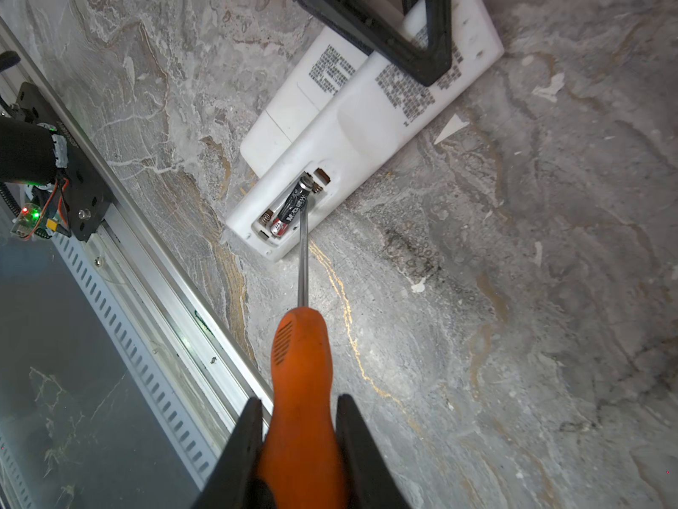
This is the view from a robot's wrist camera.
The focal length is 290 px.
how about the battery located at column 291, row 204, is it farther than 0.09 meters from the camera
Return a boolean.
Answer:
true
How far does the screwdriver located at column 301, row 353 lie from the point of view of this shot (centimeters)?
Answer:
The camera is 9.3 centimeters from the screwdriver located at column 301, row 353.
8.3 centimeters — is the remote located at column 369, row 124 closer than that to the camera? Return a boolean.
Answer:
false
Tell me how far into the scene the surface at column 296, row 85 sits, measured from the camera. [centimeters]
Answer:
Estimated at 18.9 centimeters.
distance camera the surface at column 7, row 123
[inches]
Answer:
I'd estimate 9.0 inches.
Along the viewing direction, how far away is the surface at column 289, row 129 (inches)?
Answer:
About 7.6 inches from the camera.
